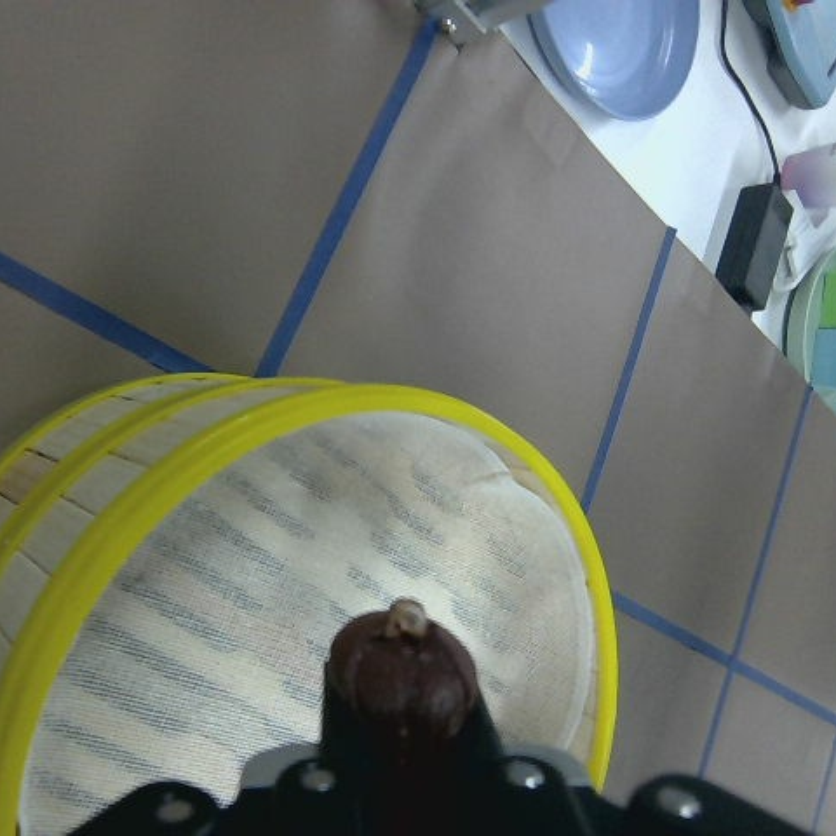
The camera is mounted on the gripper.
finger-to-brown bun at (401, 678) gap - 28mm
